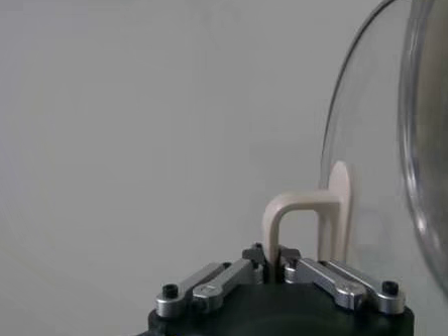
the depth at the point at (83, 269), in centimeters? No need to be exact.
63 centimeters
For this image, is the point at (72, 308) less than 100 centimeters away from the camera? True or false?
True
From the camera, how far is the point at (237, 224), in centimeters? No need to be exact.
57 centimeters
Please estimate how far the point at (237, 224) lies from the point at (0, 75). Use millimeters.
480 millimeters
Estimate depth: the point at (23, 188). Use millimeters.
626 millimeters
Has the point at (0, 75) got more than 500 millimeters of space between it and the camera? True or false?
True
